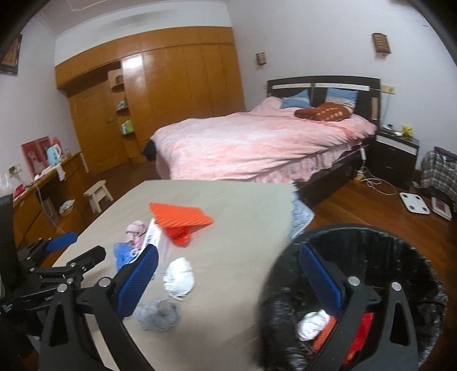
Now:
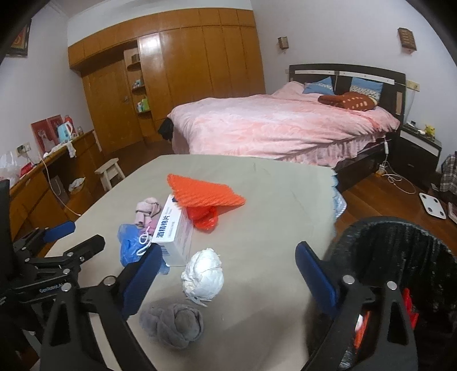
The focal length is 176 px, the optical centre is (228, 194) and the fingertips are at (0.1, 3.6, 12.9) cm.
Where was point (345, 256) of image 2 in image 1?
[289, 261]
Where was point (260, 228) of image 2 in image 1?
[224, 241]
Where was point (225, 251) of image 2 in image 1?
[197, 260]
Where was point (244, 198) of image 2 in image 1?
[212, 218]
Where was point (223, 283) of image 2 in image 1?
[194, 283]
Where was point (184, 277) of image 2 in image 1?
[164, 279]
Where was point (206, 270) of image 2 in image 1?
[179, 273]
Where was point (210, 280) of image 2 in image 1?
[182, 279]
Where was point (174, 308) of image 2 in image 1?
[157, 301]
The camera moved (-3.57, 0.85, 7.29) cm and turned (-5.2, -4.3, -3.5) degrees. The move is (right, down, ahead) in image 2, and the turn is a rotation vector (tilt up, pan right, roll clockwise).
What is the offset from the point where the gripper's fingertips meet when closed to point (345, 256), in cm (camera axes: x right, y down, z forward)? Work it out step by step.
In image 1: (289, 261)
Lens distortion: too large to triangulate
Depth ≈ 16.5 cm
Right of the camera ≈ 13.9 cm
Down from the camera ≈ 7.4 cm
Offset = (right, down, depth) - fingertips = (13.9, 7.4, 16.5) - (0.1, 3.6, 12.9) = (13.8, 3.8, 3.6) cm
Between the fingers? no
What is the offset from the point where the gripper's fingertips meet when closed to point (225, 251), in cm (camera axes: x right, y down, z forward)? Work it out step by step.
In image 1: (197, 260)
Lens distortion: too large to triangulate
Depth ≈ 23.5 cm
Right of the camera ≈ -0.4 cm
Down from the camera ≈ 7.8 cm
Offset = (right, down, depth) - fingertips = (-0.4, 7.8, 23.5) - (0.1, 3.6, 12.9) = (-0.5, 4.2, 10.6) cm
Between the fingers? no
